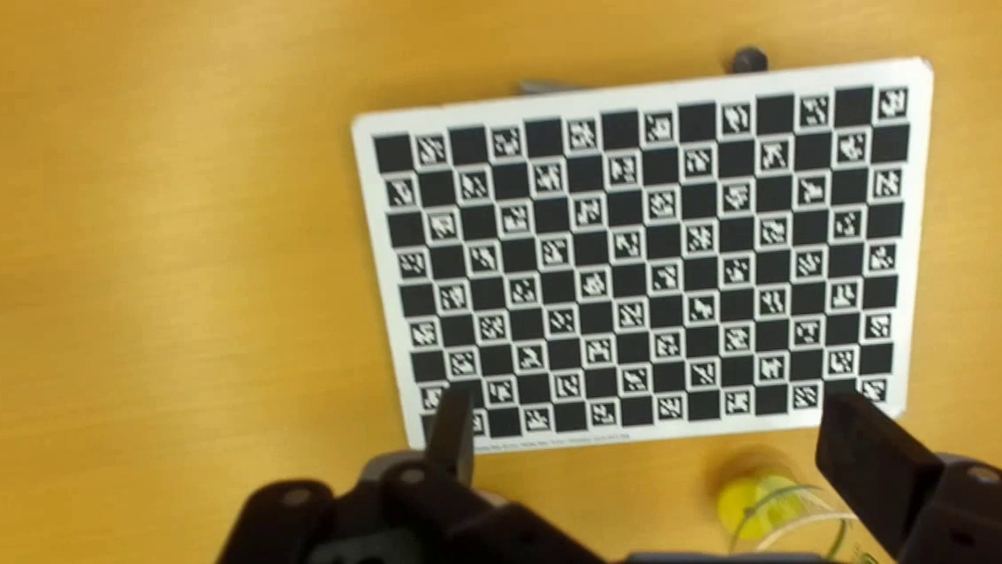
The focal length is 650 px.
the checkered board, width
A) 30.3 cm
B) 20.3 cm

B

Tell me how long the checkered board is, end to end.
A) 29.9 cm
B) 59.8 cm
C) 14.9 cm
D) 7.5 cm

A

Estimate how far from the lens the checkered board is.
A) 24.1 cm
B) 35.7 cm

B

